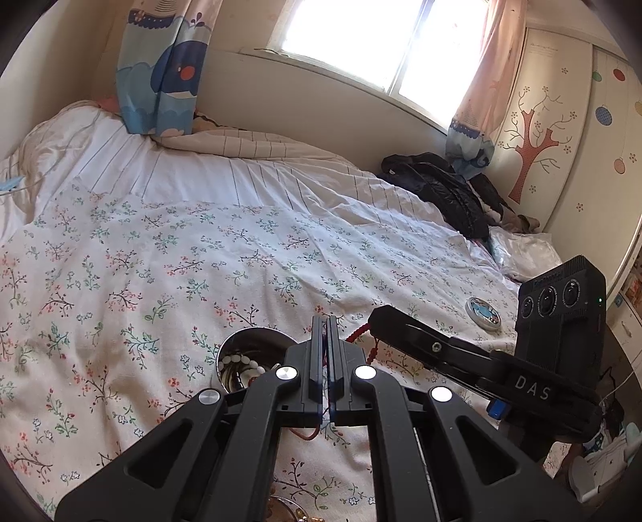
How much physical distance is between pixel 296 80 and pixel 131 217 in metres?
0.88

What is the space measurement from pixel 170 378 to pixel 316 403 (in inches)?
7.75

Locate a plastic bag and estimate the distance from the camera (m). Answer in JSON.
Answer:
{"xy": [526, 252], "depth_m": 0.822}

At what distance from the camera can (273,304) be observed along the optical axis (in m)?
0.32

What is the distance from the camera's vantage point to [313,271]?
40.0cm

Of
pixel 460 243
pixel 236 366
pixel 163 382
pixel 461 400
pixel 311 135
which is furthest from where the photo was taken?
pixel 311 135

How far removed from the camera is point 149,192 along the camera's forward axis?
18.29 inches

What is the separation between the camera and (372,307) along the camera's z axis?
36.2 centimetres

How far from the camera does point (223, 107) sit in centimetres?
81.2

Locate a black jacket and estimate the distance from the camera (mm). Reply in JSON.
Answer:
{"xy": [441, 188], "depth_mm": 919}

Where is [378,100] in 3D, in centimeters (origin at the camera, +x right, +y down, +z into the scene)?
(29.5, -78.5, 100.2)

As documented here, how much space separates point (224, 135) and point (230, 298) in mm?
720

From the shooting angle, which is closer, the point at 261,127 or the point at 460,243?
the point at 460,243

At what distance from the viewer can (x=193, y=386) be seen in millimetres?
194

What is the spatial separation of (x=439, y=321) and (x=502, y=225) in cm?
101.6

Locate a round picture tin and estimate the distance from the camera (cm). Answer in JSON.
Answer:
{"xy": [484, 313], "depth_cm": 44.6}

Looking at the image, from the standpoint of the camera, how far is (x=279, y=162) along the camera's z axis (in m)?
0.79

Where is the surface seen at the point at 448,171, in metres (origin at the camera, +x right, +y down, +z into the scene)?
(0.644, -0.447, 1.047)

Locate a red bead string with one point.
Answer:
[360, 333]

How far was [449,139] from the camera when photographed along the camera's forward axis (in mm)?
1148

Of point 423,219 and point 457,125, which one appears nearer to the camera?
point 423,219

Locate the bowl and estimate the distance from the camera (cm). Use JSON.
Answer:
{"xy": [237, 341], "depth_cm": 23.2}
